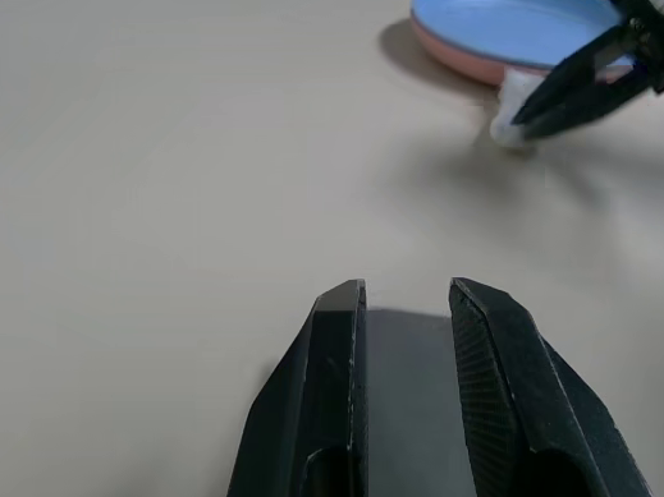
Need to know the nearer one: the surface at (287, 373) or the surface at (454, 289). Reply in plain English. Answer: The surface at (287, 373).
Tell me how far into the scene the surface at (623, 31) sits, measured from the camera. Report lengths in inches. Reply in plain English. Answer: Somewhere near 9 in.
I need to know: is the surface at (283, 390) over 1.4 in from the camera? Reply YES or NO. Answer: YES
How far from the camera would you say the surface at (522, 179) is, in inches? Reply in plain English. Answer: 11 in from the camera.
